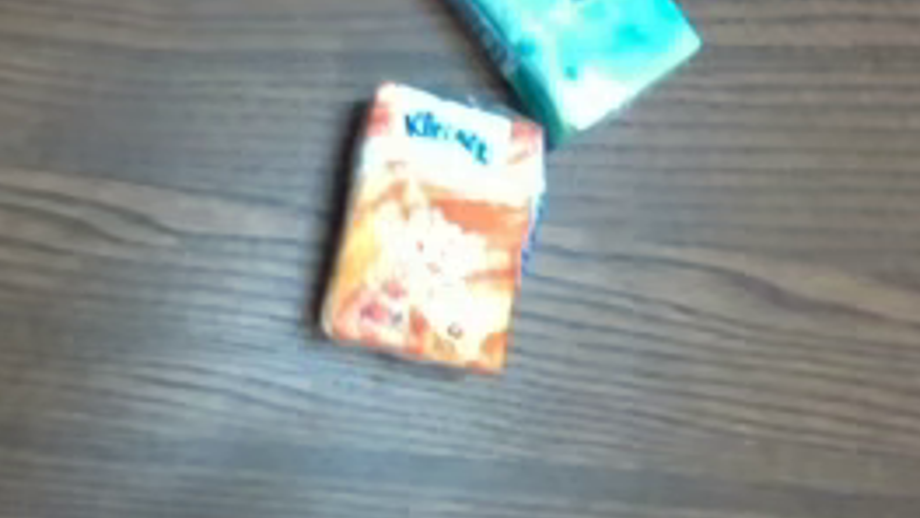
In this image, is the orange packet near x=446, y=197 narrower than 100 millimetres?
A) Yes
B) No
A) Yes

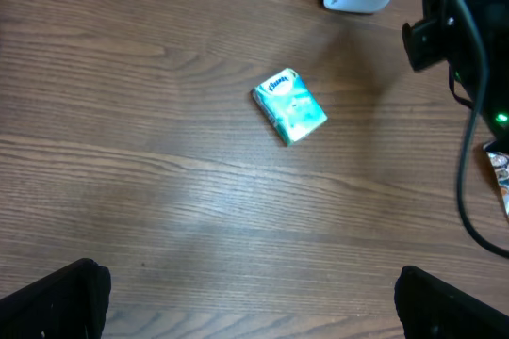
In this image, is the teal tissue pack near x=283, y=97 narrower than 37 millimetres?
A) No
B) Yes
A) No

